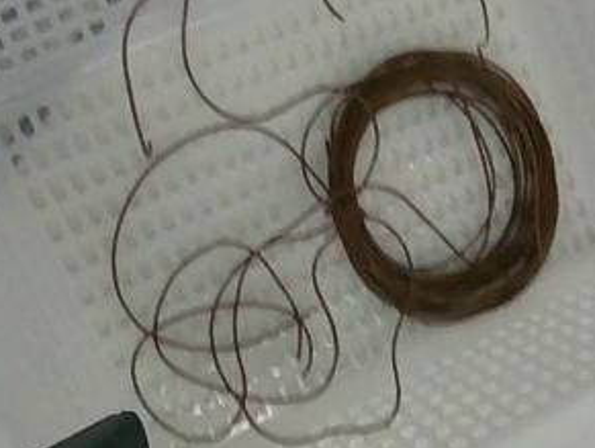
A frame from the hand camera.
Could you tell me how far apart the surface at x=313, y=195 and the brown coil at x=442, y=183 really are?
7.1 cm.
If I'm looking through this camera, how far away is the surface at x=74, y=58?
38.3 cm.
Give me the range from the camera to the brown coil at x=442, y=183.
40.9 cm.
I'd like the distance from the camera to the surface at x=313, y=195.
38.3 cm.
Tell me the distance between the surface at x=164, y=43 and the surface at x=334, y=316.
14.9 cm.
